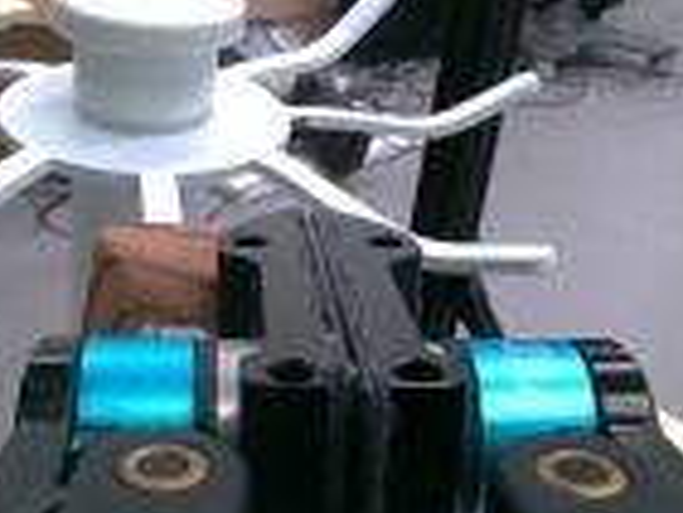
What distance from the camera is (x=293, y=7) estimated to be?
3.366 m

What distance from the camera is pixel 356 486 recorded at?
8.6 cm

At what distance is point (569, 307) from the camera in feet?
7.323

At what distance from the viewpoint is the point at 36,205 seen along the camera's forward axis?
91.26 inches

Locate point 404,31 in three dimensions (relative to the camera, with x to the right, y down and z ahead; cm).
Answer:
(18.8, -71.5, 338.5)

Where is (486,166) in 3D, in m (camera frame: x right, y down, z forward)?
(0.209, -0.133, 1.603)

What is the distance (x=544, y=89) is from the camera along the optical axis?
133.18 inches

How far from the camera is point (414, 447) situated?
0.084 meters

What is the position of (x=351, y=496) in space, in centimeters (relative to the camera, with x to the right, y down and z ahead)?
(0.0, 1.9, 8.6)

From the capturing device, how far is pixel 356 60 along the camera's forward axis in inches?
131.58

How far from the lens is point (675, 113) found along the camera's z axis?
3345mm

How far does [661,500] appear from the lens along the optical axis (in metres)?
0.071

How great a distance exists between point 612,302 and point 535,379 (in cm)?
224.7
